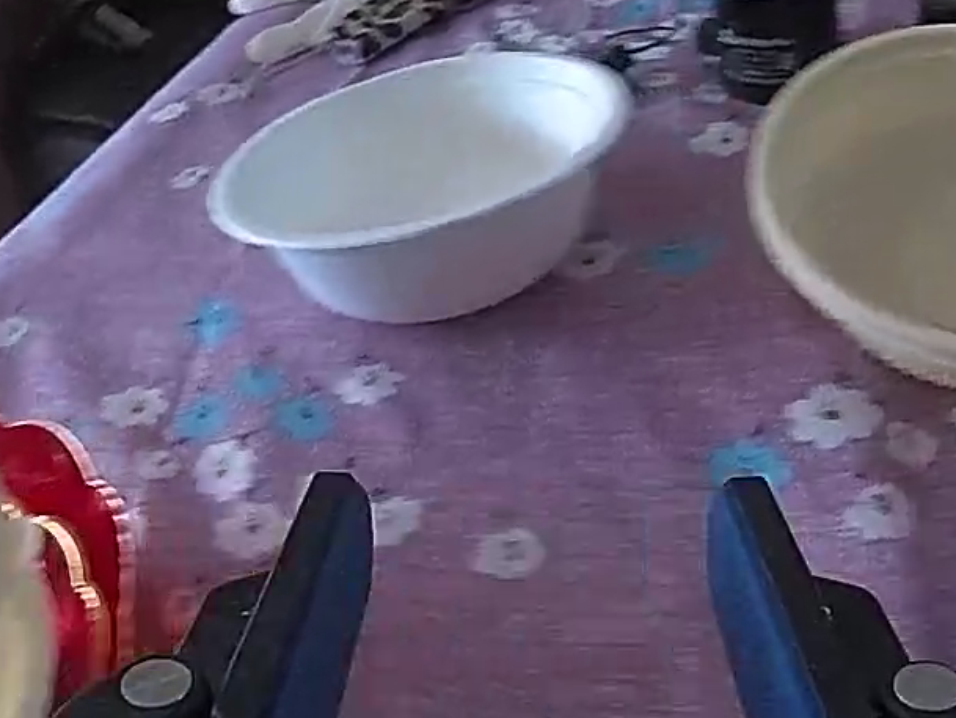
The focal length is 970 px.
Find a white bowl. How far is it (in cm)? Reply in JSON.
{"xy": [386, 173], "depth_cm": 39.3}
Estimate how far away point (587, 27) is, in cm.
50.6
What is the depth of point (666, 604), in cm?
23.4
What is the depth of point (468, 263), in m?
0.301
